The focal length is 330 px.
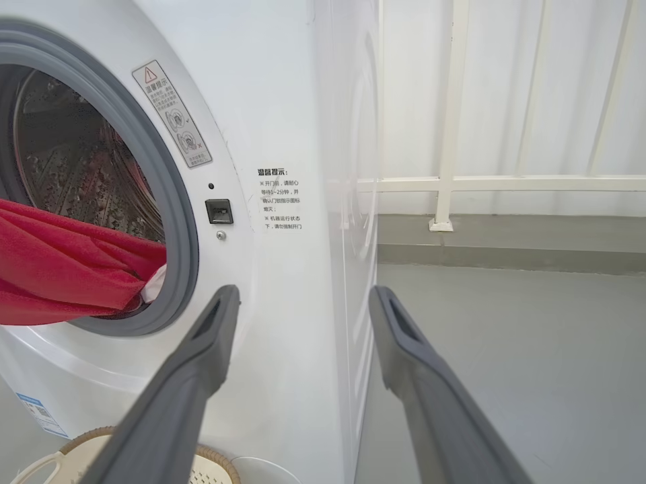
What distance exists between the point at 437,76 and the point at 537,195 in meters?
0.526

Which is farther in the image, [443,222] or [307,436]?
[443,222]

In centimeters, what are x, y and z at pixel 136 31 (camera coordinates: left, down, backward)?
(13.2, -14.9, -22.9)

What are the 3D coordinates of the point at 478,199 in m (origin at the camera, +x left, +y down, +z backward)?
(-0.551, -0.148, -1.238)

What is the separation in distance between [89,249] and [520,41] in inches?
47.60

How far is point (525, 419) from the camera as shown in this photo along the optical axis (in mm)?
586

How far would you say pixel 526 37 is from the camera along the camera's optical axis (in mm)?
1006

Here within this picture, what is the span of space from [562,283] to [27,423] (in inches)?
54.86

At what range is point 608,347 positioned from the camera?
73.5 centimetres

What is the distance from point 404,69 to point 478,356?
873mm

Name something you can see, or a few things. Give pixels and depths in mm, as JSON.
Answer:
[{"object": "cream-white railing", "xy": [448, 134], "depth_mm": 1082}, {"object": "wall", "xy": [603, 87], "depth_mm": 1002}, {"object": "small foot plate", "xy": [440, 224], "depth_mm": 1190}, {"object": "low grey ledge", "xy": [537, 246], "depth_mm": 1027}]

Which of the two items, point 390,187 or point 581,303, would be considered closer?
point 581,303

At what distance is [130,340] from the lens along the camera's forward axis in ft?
1.281

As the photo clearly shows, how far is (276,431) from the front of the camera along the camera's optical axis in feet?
1.209

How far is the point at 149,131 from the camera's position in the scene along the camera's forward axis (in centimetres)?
26.1

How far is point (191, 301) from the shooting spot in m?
0.334

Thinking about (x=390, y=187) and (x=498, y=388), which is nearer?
(x=498, y=388)

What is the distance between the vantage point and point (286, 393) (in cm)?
33.3
